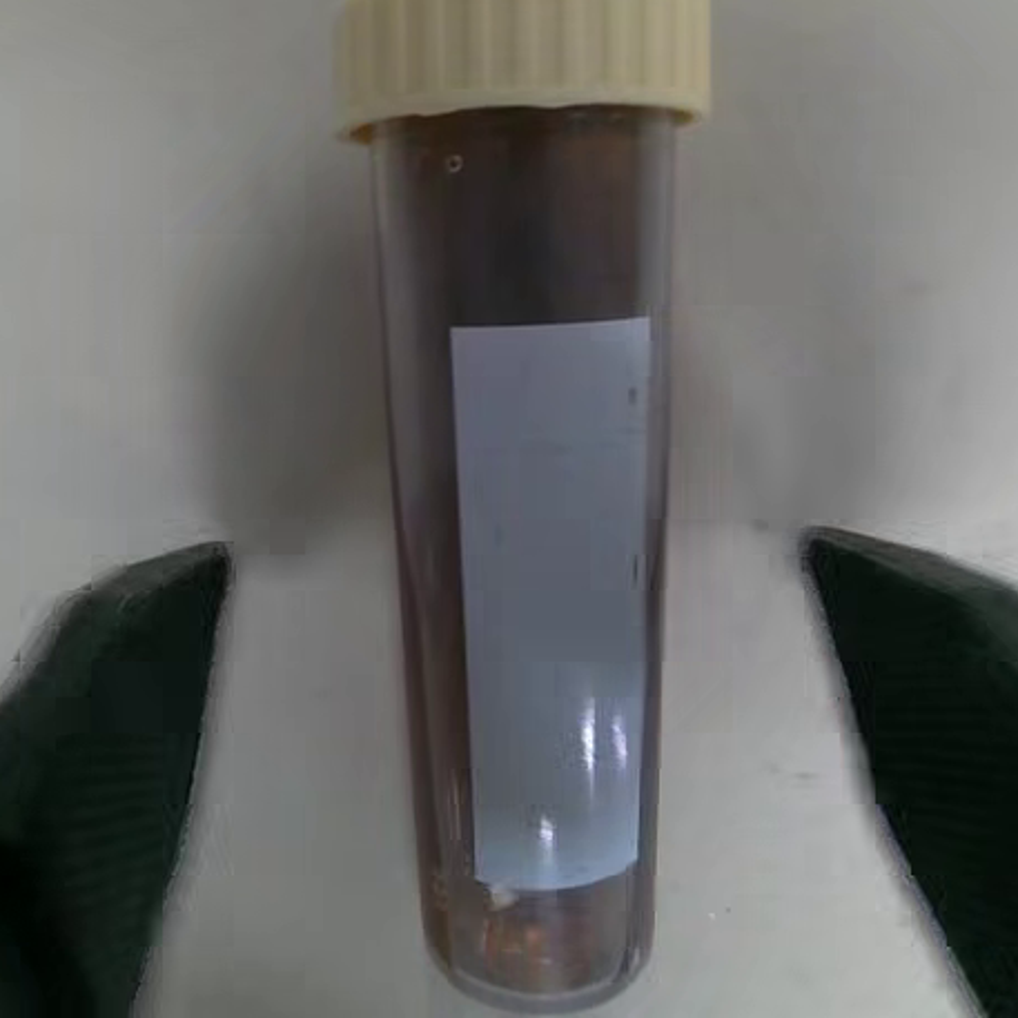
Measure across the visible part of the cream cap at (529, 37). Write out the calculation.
Actual size ≈ 3.2 cm
Edges: (336, 49), (710, 26)
Size in pixels = √((710 − 336)² + (49 − 26)²) = 375 px
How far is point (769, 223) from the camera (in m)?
0.093
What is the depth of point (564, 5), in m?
0.066
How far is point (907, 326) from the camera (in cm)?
9.7
